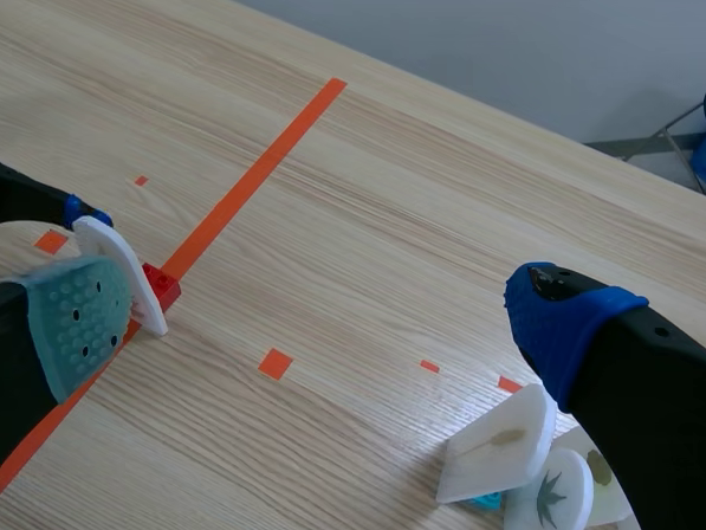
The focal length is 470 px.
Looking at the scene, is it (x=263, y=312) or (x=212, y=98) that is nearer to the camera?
(x=263, y=312)

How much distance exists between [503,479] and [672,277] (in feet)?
1.109

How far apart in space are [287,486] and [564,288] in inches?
10.80

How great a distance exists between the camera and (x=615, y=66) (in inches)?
48.69

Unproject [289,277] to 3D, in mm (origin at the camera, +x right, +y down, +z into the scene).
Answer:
(-54, 11, 393)

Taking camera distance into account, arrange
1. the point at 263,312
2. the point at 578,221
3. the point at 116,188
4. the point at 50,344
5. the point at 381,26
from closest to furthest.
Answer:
1. the point at 50,344
2. the point at 263,312
3. the point at 116,188
4. the point at 578,221
5. the point at 381,26

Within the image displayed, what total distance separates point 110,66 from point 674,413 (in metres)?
0.585

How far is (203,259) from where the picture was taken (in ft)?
1.287

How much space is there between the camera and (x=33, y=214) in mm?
300

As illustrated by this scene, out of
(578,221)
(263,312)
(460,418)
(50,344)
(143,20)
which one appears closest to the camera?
(50,344)

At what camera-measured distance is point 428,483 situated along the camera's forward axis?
1.058ft

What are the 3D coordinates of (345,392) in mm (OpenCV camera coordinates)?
(-5, 96, 349)

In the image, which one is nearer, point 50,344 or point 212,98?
point 50,344

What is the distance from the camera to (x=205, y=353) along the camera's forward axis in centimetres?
35.1

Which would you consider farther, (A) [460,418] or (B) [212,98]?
(B) [212,98]

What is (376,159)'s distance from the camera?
1.565 feet

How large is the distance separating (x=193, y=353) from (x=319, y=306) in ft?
0.340

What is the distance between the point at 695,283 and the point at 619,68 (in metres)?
1.052

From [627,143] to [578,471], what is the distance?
5.198 feet

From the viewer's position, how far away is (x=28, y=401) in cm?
8.4

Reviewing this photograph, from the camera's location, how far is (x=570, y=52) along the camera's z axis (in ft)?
3.859

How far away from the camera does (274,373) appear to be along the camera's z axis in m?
0.350

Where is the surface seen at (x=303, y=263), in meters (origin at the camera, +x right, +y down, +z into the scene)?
(-0.043, -0.001, 0.402)
